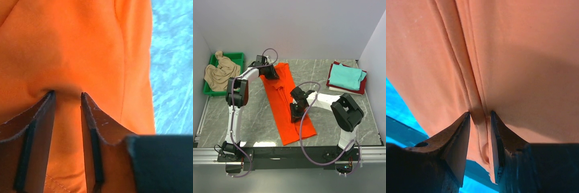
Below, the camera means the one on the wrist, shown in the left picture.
Teleop check — nudging the hand 0.03 meters forward, would it still be short of the orange cloth @ (65, 51)? Answer yes or no.
no
aligned with the orange cloth @ (65, 51) within 0.05 meters? Answer yes or no.
yes
